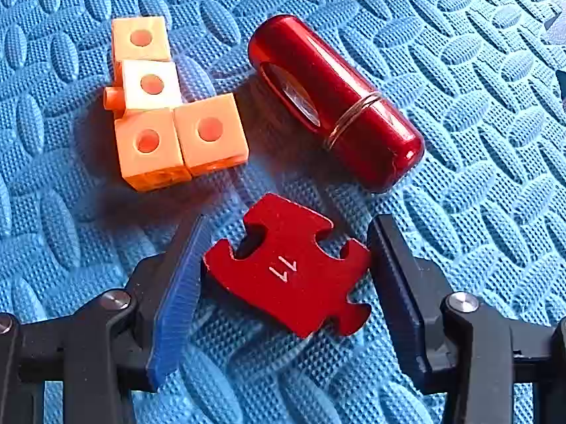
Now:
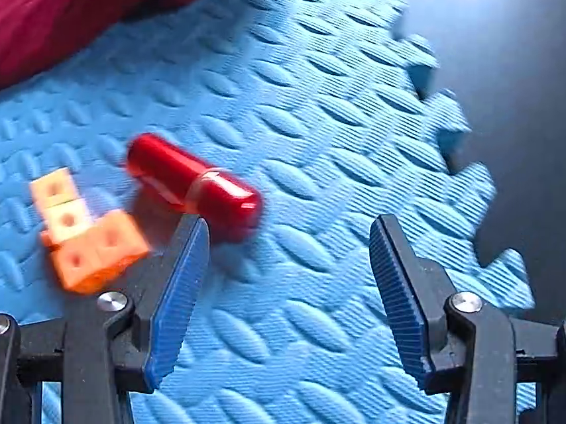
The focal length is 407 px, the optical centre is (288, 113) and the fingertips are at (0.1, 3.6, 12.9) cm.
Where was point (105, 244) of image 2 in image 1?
[196, 134]
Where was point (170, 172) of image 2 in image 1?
[315, 73]
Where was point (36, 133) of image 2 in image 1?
out of view
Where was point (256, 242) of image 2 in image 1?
[388, 198]
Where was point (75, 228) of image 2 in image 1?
[159, 98]
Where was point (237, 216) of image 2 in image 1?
[396, 161]
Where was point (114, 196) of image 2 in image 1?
[210, 77]
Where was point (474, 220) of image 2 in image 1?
out of view
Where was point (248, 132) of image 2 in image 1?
[399, 66]
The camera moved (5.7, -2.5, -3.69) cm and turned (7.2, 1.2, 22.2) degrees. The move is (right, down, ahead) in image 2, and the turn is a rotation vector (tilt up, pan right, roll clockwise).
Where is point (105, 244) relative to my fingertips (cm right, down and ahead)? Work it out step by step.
Same point in image 1: (196, 134)
Lens distortion: too large to triangulate
Depth by eye ≈ 15.7 cm
Right of the camera ≈ -7.9 cm
Down from the camera ≈ 5.7 cm
From the fingertips = (right, down, depth) − fingertips = (-7.9, 5.7, 15.7) − (0.1, 3.6, 12.9) = (-8.0, 2.1, 2.8) cm
Is that point where the fingertips would close? no
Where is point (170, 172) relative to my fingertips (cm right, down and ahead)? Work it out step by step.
Same point in image 1: (315, 73)
Lens distortion: small
With the camera's turn undone = (315, 73) rotated by (-7.2, -1.2, -22.2) degrees = (299, 117)
Disparity in x = 299 − 170 = 129 px
Pixels from centre = 299 − 288 = 11 px
Depth = (focal length × move right − pixels from centre × move ahead) ÷ disparity = (407 × 5.7 − 11 × (-3.69)) ÷ 129 = (2319.9 − (-40.59)) ÷ 129 = 2360.49 ÷ 129 = 18.3 cm
Right of the camera ≈ -5.5 cm
Down from the camera ≈ 2.7 cm
From the fingertips = (right, down, depth) − fingertips = (-5.5, 2.7, 18.3) − (0.1, 3.6, 12.9) = (-5.6, -0.9, 5.4) cm
Is that point where the fingertips would close? no
